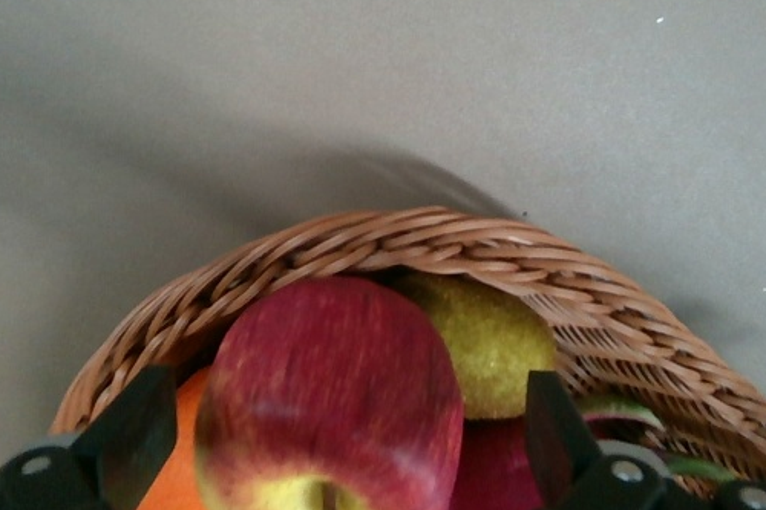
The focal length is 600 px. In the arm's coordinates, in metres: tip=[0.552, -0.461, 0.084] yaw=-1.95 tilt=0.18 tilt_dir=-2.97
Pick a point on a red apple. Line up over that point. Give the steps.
Red apple: pixel (495, 493)
Going straight down, the gripper lands at: (352, 404)
Gap right in the image ≈ 0.044 m
Gap up in the image ≈ -0.042 m
Image right, in the arm's axes = (cos(yaw), sin(yaw)) = (cos(-1.95), sin(-1.95)) = (-0.370, -0.929)
Image up, in the arm's axes = (-sin(yaw), cos(yaw)) = (0.929, -0.370)
Move = gap right × image right + gap up × image up = 0.044 × (-0.370, -0.929) + (-0.042) × (0.929, -0.370) = (-0.055, -0.025) m
Goal = tip + move = (0.552, -0.461) + (-0.055, -0.025) = (0.497, -0.486) m
Distance to move = √((-0.055)² + (-0.025)²) = 0.060 m
Lined up before the move (within 0.02 m)? 0.060 ≥ 0.02, so no
